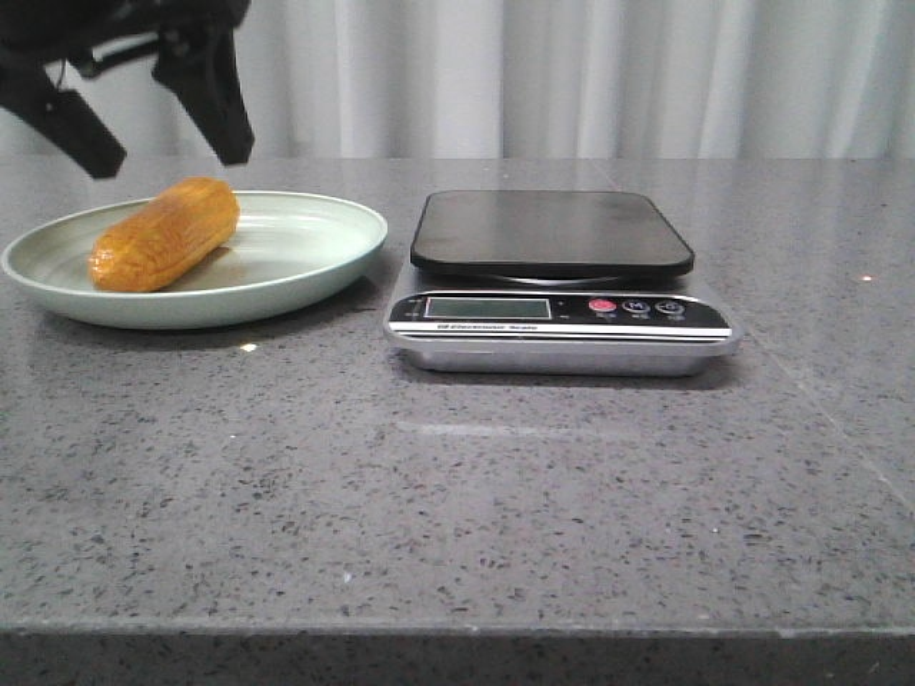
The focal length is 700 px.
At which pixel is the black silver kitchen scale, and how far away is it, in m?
(533, 273), 0.323 m
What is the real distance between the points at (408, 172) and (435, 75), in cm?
12.3
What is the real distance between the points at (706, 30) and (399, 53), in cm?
33.6
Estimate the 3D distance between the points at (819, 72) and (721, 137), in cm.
14.7
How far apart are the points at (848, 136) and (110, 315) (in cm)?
74.8
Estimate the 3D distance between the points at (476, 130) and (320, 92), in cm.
19.3
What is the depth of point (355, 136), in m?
0.755
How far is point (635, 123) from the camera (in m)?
0.802
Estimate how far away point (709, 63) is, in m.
0.737
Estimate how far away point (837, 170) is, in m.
0.764
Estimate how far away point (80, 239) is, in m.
0.422
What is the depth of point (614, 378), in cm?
28.8
